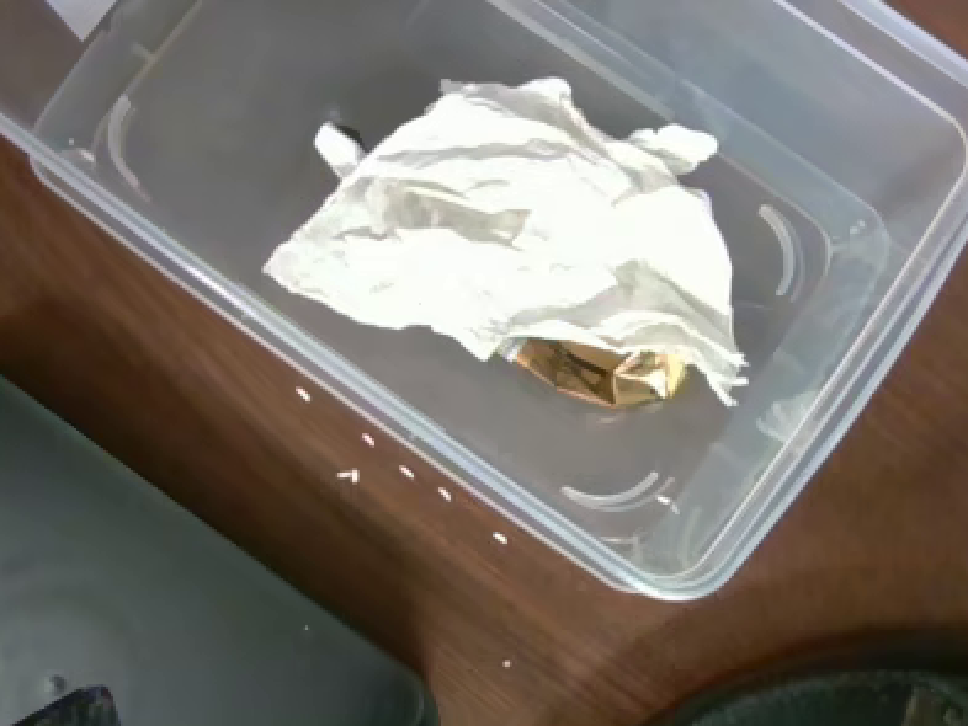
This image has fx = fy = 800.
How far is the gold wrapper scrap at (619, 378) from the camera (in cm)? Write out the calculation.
Actual size ~ 6.0 cm
Edge pixels: (520, 365), (678, 386)
Size in the image = sqrt((678 - 520)**2 + (386 - 365)**2) = 159 px
Depth = focal length * actual size / size in the image = 800 * 6.0 / 159 = 30.2 cm
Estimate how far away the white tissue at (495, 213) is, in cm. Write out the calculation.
Actual size ~ 14.7 cm
Edge pixels: (339, 185), (726, 256)
Size in the image = sqrt((726 - 339)**2 + (256 - 185)**2) = 393 px
Depth = focal length * actual size / size in the image = 800 * 14.7 / 393 = 29.9 cm
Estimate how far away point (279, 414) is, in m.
0.329
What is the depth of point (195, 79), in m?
0.347
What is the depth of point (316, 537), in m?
0.323
